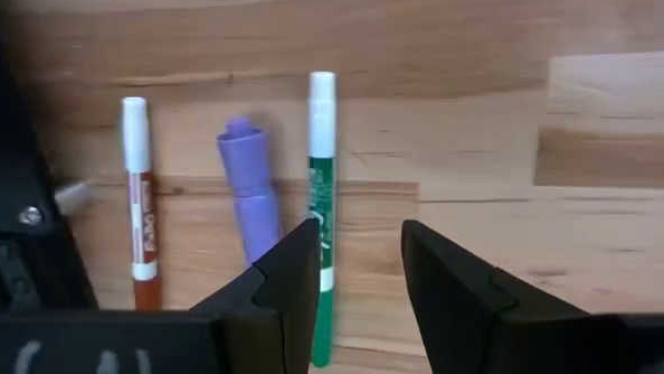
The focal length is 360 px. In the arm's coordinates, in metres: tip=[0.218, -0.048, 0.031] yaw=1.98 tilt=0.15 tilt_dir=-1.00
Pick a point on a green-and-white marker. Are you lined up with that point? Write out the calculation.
Green-and-white marker: pixel (322, 205)
Where the gripper would land: (374, 189)
Offset right in the image ≈ -0.019 m
Offset up in the image ≈ -0.005 m
Image right, in the arm's axes = (cos(yaw), sin(yaw)) = (cos(1.98), sin(1.98)) = (-0.398, 0.917)
Image up, in the arm's axes = (-sin(yaw), cos(yaw)) = (-0.917, -0.398)
Move = offset right * image right + offset up * image up = -0.019 * (-0.398, 0.917) + (-0.005) * (-0.917, -0.398) = (0.012, -0.015) m
Goal = tip + move = (0.218, -0.048) + (0.012, -0.015) = (0.230, -0.063) m
Distance to move = sqrt(0.012^2 + (-0.015)^2) = 0.019 m
Lined up (within 0.02 m)? 0.019 < 0.02, so yes
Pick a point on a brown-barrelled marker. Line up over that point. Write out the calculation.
Brown-barrelled marker: pixel (139, 199)
Where the gripper would land: (374, 189)
Offset right in the image ≈ -0.105 m
Offset up in the image ≈ -0.012 m
Image right, in the arm's axes = (cos(yaw), sin(yaw)) = (cos(1.98), sin(1.98)) = (-0.398, 0.917)
Image up, in the arm's axes = (-sin(yaw), cos(yaw)) = (-0.917, -0.398)
Move = offset right * image right + offset up * image up = -0.105 * (-0.398, 0.917) + (-0.012) * (-0.917, -0.398) = (0.053, -0.092) m
Goal = tip + move = (0.218, -0.048) + (0.053, -0.092) = (0.271, -0.140) m
Distance to move = sqrt(0.053^2 + (-0.092)^2) = 0.106 m
Lined up to begin with (within 0.02 m)? 0.106 >= 0.02, so no
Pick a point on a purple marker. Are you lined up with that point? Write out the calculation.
Purple marker: pixel (249, 189)
Where the gripper would land: (374, 189)
Offset right in the image ≈ -0.047 m
Offset up in the image ≈ 0.003 m
Image right, in the arm's axes = (cos(yaw), sin(yaw)) = (cos(1.98), sin(1.98)) = (-0.398, 0.917)
Image up, in the arm's axes = (-sin(yaw), cos(yaw)) = (-0.917, -0.398)
Move = offset right * image right + offset up * image up = -0.047 * (-0.398, 0.917) + 0.003 * (-0.917, -0.398) = (0.016, -0.044) m
Goal = tip + move = (0.218, -0.048) + (0.016, -0.044) = (0.234, -0.092) m
Distance to move = sqrt(0.016^2 + (-0.044)^2) = 0.047 m
Lined up (within 0.02 m)? 0.047 >= 0.02, so no
